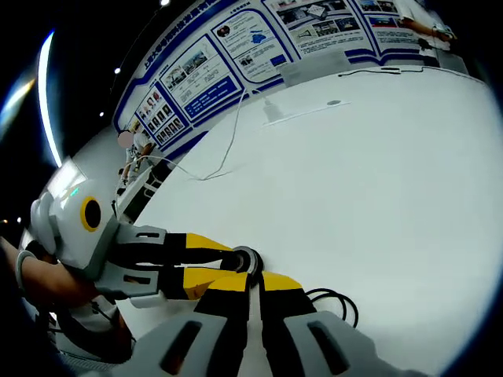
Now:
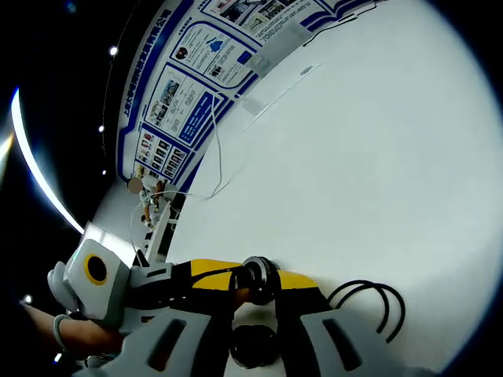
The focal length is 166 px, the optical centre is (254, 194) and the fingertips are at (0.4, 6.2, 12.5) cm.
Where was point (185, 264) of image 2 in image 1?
[179, 234]
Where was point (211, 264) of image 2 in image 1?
[205, 241]
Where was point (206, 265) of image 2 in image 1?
[201, 241]
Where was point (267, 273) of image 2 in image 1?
[255, 264]
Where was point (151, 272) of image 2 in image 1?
[142, 232]
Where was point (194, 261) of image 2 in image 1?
[189, 235]
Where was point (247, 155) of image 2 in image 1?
[253, 156]
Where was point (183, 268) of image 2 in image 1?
[177, 238]
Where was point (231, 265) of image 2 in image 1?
[222, 247]
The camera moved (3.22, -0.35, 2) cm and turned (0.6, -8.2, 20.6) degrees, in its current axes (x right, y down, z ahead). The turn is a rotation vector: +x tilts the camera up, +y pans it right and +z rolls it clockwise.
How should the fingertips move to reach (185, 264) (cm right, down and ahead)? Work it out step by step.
Match in image 1: (179, 234)
Lens distortion: too large to triangulate
Depth by eye ≈ 13.5 cm
Right of the camera ≈ -6.4 cm
Down from the camera ≈ 6.5 cm
From the fingertips = (right, down, depth) − fingertips = (-6.4, 6.5, 13.5) − (0.4, 6.2, 12.5) = (-6.8, 0.3, 1.0) cm
Would closing now pinch that exact spot? no
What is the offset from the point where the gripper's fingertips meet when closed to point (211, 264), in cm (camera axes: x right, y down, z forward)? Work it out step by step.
Match in image 1: (205, 241)
Lens distortion: small
Corrected for the turn = (205, 241) rotated by (-0.6, 8.2, -20.6) degrees = (249, 252)
Disparity in x = 249 − 211 = 38 px
Pixels from centre = 249 − 254 = -5 px
Depth = (focal length × move right − pixels from centre × move ahead) / disparity = (166 × 3.22 − (-5) × 2) / 38 = (534.52 − (-10)) / 38 = 544.52 / 38 = 14.3 cm
Right of the camera ≈ -4.1 cm
Down from the camera ≈ 6.6 cm
From the fingertips = (right, down, depth) − fingertips = (-4.1, 6.6, 14.3) − (0.4, 6.2, 12.5) = (-4.5, 0.4, 1.8) cm
Would closing now pinch that exact spot? no
